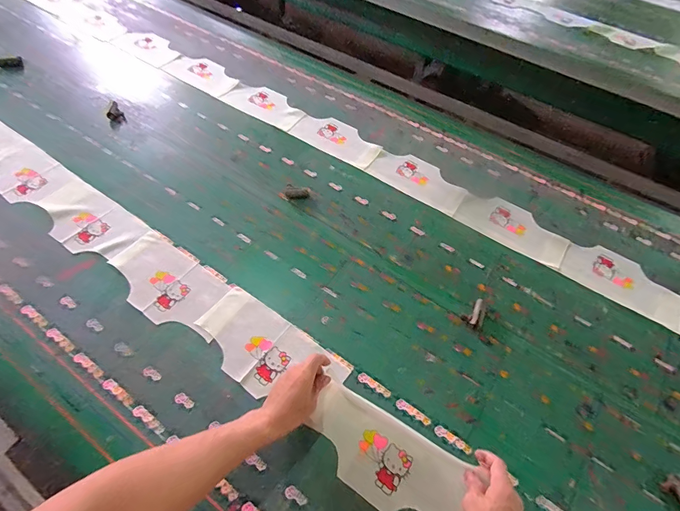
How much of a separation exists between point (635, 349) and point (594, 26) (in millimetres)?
1426

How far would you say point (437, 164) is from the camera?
97.0cm

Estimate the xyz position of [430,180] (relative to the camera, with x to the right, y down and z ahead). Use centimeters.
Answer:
(23.2, -19.1, 92.4)

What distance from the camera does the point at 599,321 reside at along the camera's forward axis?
73.4 centimetres

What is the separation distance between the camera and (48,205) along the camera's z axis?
81.2cm

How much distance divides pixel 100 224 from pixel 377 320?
63.2 centimetres

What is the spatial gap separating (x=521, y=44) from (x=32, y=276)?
1.833 meters

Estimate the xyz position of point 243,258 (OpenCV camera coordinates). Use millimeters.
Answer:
(-204, 5, 764)

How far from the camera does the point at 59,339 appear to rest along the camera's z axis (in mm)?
638

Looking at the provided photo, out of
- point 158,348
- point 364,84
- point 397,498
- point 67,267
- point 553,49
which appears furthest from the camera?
point 553,49

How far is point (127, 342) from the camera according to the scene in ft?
2.117

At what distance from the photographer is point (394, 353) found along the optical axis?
678 mm

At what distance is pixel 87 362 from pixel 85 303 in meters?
0.120

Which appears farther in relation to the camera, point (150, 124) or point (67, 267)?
point (150, 124)

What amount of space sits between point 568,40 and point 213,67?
1392 mm

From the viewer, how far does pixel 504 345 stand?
700 mm

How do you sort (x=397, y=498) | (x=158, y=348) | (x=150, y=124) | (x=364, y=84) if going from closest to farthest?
(x=397, y=498) < (x=158, y=348) < (x=150, y=124) < (x=364, y=84)

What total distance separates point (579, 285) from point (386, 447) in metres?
0.521

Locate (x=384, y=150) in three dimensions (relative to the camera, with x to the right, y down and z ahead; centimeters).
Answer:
(12.1, -28.5, 97.7)

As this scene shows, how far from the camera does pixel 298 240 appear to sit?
0.802m

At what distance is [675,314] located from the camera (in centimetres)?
74.1

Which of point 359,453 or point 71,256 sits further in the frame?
point 71,256
